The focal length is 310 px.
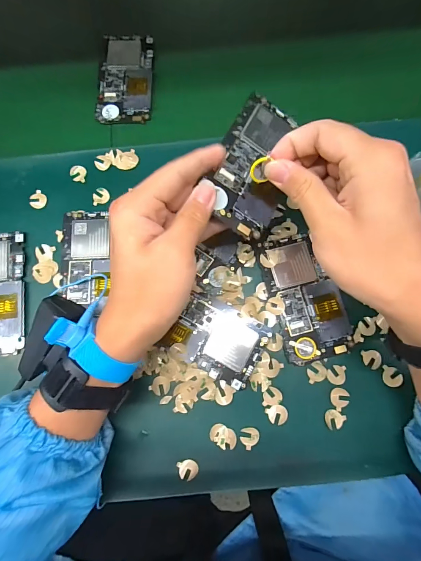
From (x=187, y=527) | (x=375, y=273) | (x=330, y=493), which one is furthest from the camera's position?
(x=187, y=527)

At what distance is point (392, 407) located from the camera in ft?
0.955

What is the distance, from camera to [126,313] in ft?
0.718

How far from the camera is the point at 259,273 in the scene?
1.054ft

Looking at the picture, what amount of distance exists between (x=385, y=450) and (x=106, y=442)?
24.8 centimetres

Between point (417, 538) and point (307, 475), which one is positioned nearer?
point (307, 475)

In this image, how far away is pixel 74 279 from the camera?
12.75 inches

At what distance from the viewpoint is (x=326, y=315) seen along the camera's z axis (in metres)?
0.306

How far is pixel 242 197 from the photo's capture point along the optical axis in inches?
10.13

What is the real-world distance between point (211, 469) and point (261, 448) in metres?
0.049

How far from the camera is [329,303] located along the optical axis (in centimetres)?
30.8

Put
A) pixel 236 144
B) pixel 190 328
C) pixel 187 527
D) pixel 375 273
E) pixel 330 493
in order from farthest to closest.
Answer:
pixel 187 527 > pixel 330 493 > pixel 190 328 > pixel 236 144 > pixel 375 273

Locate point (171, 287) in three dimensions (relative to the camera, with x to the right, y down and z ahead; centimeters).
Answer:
(-2.6, 0.5, 21.2)

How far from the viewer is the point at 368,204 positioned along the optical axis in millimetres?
183

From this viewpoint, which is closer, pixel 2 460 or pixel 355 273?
pixel 355 273

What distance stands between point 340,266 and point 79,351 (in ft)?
0.620

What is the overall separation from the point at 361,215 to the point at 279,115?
0.486 ft

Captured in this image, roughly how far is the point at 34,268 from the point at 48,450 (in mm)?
181

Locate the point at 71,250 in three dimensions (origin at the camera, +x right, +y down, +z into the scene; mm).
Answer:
(-145, -31, 329)

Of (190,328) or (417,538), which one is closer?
(190,328)

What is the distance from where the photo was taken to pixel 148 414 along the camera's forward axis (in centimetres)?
29.9

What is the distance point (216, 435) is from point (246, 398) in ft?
0.142

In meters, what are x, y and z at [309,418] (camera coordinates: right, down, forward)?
(0.092, 0.128, 0.292)
